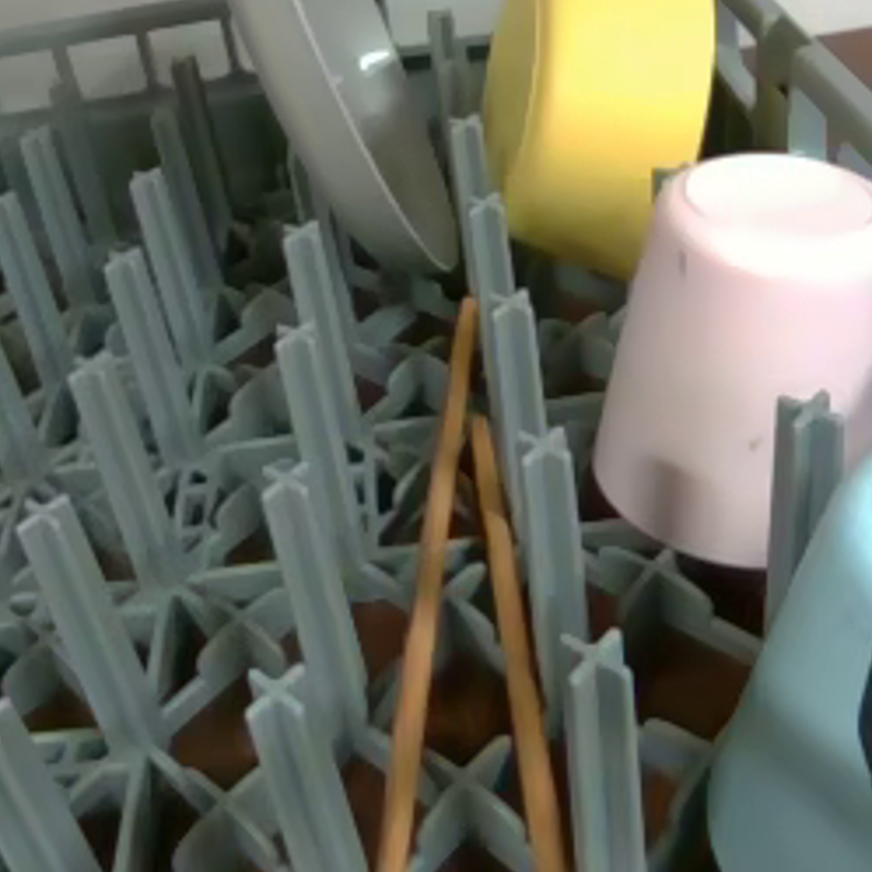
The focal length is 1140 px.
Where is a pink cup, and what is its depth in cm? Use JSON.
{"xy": [775, 260], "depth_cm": 25.0}
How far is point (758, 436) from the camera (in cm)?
26.5
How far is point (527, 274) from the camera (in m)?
0.42
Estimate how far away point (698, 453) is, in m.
0.28
